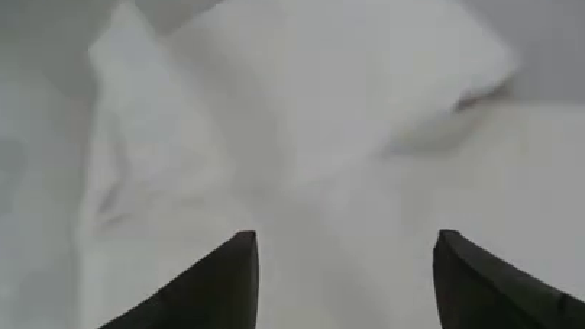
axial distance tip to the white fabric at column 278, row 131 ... 14.0 centimeters
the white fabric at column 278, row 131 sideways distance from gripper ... 2.2 centimeters to the left
